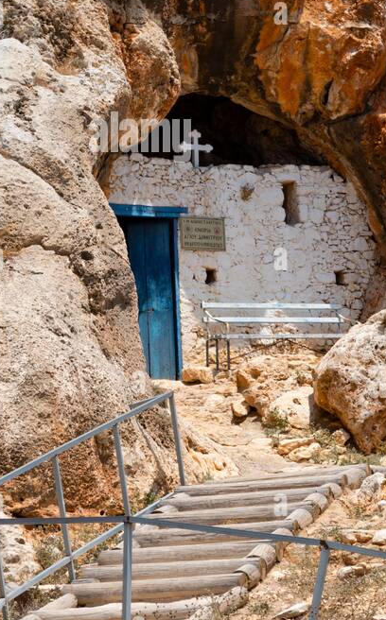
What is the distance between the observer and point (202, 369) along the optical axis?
17121mm

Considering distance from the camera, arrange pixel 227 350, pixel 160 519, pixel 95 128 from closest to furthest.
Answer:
pixel 160 519 → pixel 95 128 → pixel 227 350

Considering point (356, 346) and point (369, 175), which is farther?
point (369, 175)

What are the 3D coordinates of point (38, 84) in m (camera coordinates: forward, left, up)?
(12.62, 1.61, 2.35)

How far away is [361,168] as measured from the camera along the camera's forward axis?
18.3 metres

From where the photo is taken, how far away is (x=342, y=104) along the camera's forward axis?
1794 centimetres

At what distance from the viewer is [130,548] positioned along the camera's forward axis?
7.48 metres

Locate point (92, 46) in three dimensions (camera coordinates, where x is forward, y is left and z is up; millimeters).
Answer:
(14133, 1174, 3074)

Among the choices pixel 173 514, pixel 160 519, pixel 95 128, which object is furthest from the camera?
pixel 95 128

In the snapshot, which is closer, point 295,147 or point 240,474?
point 240,474

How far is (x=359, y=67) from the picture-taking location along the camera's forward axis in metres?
17.6

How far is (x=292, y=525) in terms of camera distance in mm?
9736

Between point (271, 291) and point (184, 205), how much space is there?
1814 mm

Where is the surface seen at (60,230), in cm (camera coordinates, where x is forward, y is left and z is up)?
(1171, 127, 76)

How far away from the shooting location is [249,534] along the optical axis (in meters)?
7.01

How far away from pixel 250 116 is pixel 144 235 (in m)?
3.29

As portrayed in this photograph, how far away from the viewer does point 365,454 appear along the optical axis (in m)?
13.2

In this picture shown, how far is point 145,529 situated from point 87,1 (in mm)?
6909

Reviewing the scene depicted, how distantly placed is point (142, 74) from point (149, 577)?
781cm

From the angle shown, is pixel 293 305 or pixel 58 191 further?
pixel 293 305

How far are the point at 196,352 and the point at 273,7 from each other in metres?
4.96

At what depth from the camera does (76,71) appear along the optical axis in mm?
13403

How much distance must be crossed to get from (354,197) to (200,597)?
36.0 feet
